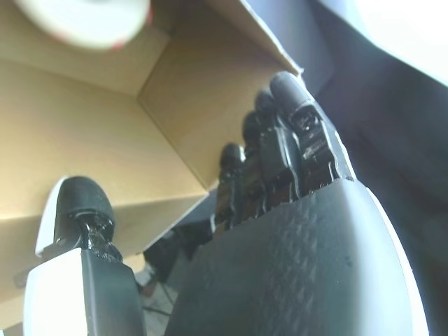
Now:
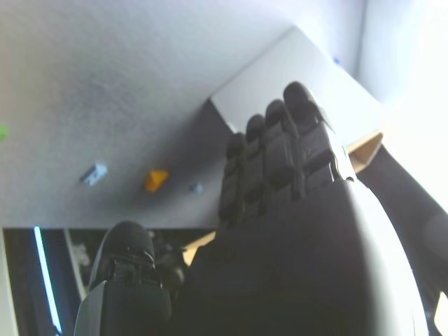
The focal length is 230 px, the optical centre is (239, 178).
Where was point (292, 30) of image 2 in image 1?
out of view
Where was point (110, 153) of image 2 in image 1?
out of view
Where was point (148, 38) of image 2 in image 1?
out of view
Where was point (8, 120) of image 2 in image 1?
out of view
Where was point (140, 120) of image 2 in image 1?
out of view
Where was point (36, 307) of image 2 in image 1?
out of view
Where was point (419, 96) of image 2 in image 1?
out of view
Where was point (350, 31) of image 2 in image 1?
out of view
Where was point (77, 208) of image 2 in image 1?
out of view
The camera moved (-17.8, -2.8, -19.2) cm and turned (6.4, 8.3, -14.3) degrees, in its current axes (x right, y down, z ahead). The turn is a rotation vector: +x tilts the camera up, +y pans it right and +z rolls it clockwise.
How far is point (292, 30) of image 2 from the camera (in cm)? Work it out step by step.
Same point in image 1: out of view, so can't triangulate
Estimated depth ≈ 28.8 cm
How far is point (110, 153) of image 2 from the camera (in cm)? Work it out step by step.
Same point in image 1: out of view, so can't triangulate
Estimated depth ≈ 31.3 cm
